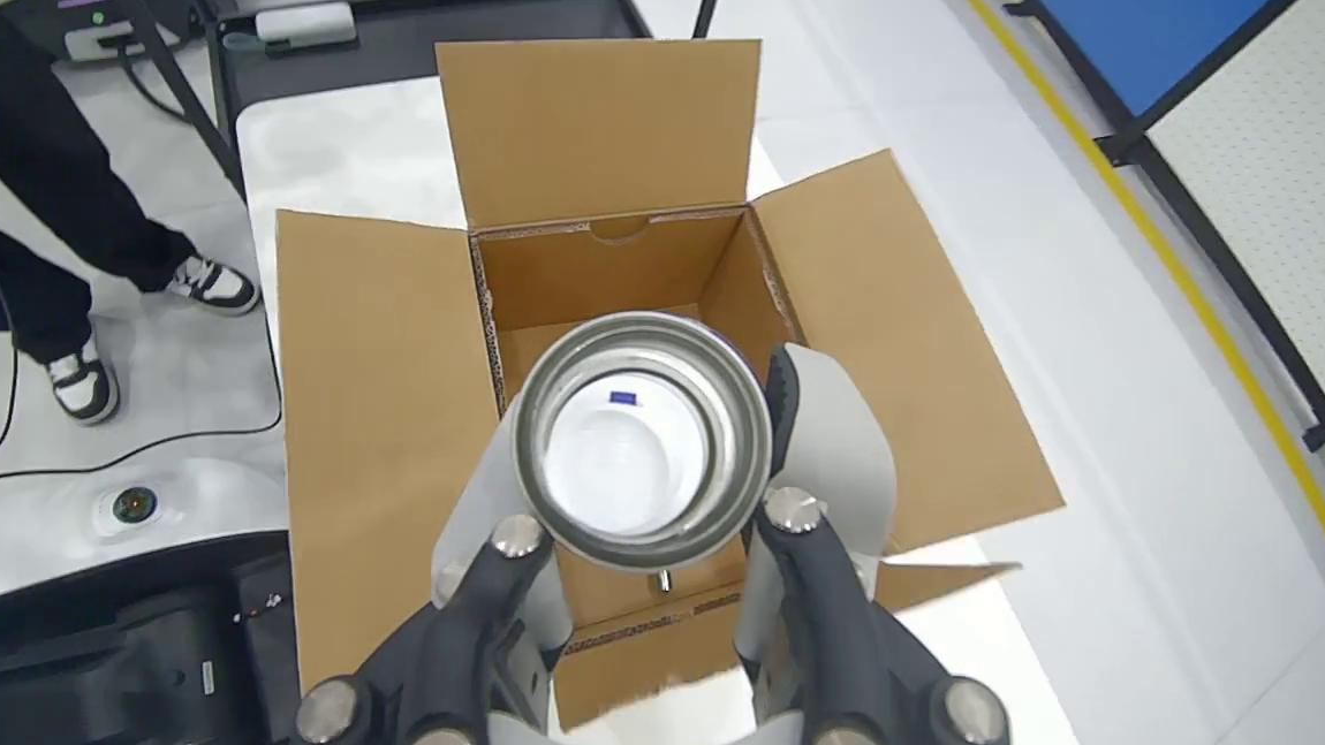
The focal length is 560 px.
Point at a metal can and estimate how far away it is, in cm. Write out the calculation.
Position in the image: (640, 419)
Opposite edges: (641, 311), (641, 571)
Apparent span = 571 - 311 = 260 px
Physical span ~ 4.4 cm
Depth = focal length * physical span / apparent span = 560 * 4.4 / 260 = 9.5 cm
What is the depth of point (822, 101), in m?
1.742
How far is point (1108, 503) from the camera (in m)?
1.388
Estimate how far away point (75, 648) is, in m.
0.617
